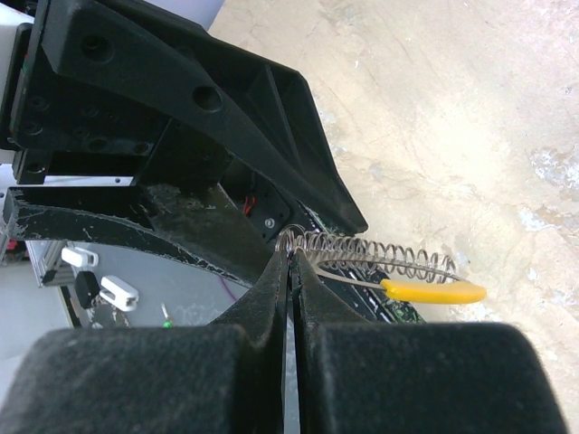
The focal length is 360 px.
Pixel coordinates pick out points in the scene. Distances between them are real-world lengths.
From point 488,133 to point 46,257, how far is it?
1222mm

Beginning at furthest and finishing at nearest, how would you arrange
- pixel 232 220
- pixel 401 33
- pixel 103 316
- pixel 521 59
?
pixel 103 316, pixel 401 33, pixel 521 59, pixel 232 220

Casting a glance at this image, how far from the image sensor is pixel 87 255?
76.9 centimetres

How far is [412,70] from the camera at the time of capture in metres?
0.38

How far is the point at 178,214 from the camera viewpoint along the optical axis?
167 millimetres

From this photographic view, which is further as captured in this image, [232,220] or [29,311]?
[29,311]

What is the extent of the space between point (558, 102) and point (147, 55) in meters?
0.34

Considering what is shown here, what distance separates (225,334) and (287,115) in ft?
0.47

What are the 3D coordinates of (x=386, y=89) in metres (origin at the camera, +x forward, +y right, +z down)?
(0.401, 0.103, -0.150)

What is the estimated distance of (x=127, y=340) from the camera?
3.4 centimetres

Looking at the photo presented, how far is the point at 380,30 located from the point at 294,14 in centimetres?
14.2

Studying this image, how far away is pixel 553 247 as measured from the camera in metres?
0.30

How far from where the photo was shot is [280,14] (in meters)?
0.50

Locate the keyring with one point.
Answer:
(371, 250)

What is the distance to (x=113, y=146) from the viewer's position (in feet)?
0.47

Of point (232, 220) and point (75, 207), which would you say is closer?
point (75, 207)

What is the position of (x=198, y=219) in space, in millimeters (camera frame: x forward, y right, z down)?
(172, -47, -1)

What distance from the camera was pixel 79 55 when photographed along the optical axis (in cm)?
9.4
